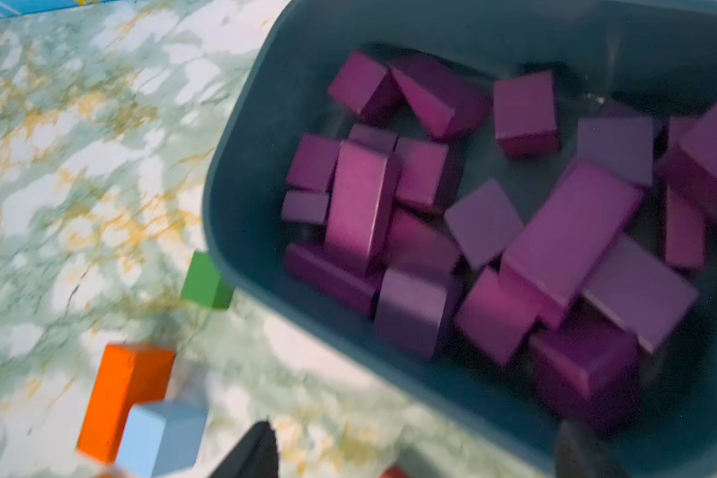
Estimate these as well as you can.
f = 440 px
Given the purple bar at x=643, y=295, is the purple brick at x=482, y=219 down or up from it in the picture?
1) down 2) up
2) up
Toward which side of the frame must the purple bar be moved to get to the purple brick at x=482, y=219? Pick left or right.
1) left 2) right
1) left
Is the gripper's fingertip position past the purple brick at x=482, y=219 after moving 7 cm forward?
1) Yes 2) No
2) No
